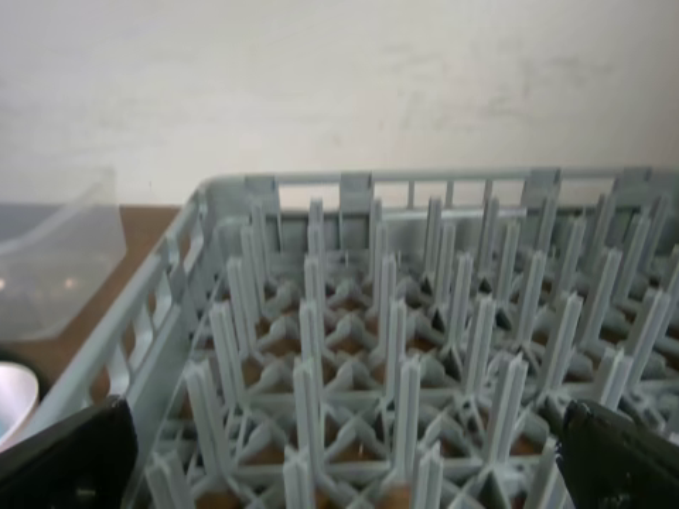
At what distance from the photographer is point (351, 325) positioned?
15.21 inches

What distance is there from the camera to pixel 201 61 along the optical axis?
56.8 cm

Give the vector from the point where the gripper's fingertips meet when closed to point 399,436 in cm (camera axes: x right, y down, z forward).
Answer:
(3.2, 6.8, 16.3)

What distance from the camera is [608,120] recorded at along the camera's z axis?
56.9 cm

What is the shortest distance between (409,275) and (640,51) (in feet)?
1.288

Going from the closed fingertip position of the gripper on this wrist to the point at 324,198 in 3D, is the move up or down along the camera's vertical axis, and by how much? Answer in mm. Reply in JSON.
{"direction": "up", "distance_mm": 97}

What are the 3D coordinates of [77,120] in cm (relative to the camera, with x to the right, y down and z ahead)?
(-34.9, -17.8, 61.2)

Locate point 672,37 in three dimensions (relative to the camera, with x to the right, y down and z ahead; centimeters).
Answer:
(38.8, -25.3, 52.1)

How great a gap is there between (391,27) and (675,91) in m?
0.356

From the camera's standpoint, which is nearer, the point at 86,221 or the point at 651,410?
the point at 651,410

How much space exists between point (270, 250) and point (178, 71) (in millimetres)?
275

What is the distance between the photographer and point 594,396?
302 mm

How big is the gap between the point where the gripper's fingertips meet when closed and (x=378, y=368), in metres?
0.260

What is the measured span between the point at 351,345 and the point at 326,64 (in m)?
0.360

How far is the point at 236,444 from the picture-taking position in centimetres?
28.4

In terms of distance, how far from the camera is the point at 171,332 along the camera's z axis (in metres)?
0.321

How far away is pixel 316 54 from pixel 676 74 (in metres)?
0.436

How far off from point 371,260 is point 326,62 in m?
0.263

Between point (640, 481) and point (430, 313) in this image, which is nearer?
point (640, 481)

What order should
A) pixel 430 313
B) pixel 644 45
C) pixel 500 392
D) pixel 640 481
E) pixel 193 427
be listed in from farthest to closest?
1. pixel 644 45
2. pixel 430 313
3. pixel 193 427
4. pixel 500 392
5. pixel 640 481

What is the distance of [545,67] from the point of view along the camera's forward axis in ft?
1.791

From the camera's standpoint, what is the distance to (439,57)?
549mm

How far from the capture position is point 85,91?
593 mm

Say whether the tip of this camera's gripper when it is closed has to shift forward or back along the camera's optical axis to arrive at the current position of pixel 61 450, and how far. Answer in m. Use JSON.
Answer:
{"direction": "back", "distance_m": 0.023}

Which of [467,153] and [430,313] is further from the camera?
[467,153]

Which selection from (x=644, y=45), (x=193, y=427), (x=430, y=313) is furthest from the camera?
(x=644, y=45)

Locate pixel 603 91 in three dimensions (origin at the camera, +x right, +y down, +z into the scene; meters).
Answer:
(0.324, -0.201, 0.553)
